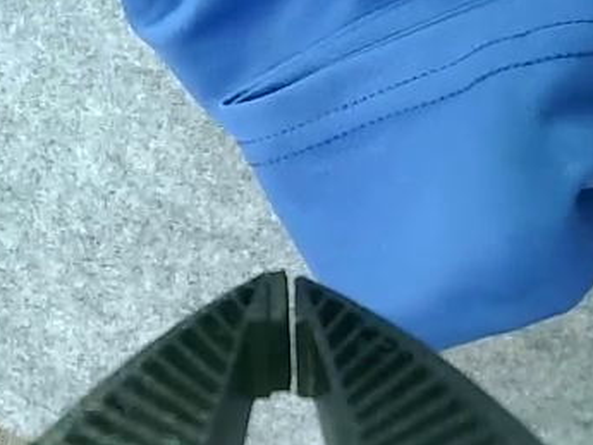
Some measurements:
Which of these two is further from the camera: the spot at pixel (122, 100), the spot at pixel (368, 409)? the spot at pixel (122, 100)
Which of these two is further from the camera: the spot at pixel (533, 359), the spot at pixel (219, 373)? the spot at pixel (533, 359)
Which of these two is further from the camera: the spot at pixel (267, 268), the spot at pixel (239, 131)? the spot at pixel (267, 268)
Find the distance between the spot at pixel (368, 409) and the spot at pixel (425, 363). 1.2 centimeters
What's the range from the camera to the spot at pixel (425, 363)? 10.7 centimeters
